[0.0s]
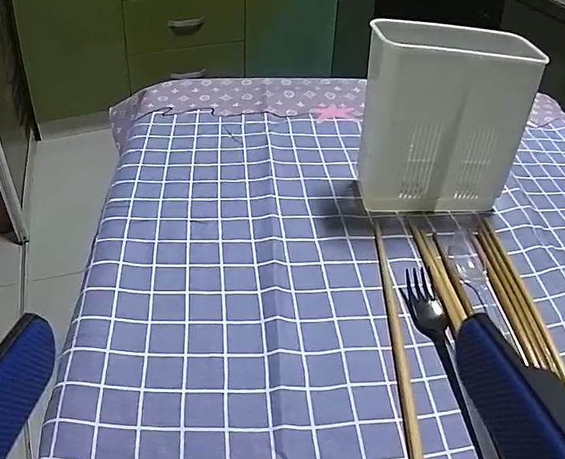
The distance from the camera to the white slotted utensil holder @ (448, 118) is 362 millimetres.
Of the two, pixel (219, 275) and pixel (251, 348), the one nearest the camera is pixel (251, 348).
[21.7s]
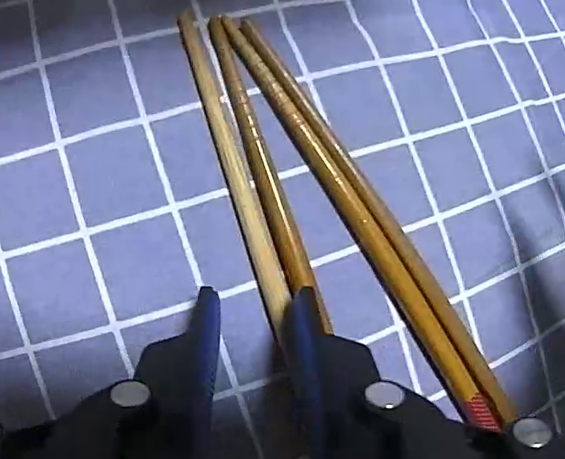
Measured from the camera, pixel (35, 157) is 127 millimetres away.
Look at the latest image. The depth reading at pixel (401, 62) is 157 millimetres.
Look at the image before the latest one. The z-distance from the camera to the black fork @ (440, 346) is 322 millimetres.
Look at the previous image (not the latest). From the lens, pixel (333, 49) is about 1994 millimetres away.
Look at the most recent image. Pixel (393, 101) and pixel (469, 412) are 107 millimetres apart.
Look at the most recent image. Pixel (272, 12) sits 149 millimetres from the camera.
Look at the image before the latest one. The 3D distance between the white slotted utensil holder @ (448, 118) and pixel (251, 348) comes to 230 millimetres.
